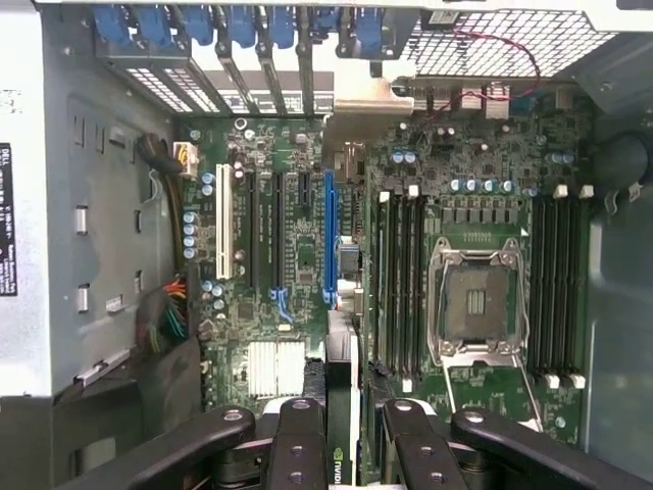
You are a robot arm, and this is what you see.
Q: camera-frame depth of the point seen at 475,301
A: 31.8 cm
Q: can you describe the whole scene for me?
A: it's a view down into an open metal computer case with a green motherboard inside. there are expansion slots on the left, including a white one and a blue one, and a processor socket on the right with black memory slots on both sides. black gripper fingers reach in from the bottom and hold a card upright.
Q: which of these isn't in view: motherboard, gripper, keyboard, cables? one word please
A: keyboard
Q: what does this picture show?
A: a robot gripper holding a card with a green and black edge over the motherboard inside an open computer case.
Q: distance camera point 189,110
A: 29.2 cm
